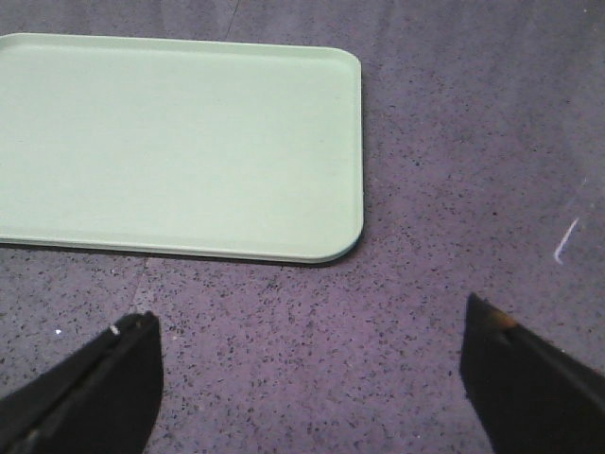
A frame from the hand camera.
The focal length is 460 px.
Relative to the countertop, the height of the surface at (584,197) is 0.0 centimetres.
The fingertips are 13.5 centimetres off the countertop.
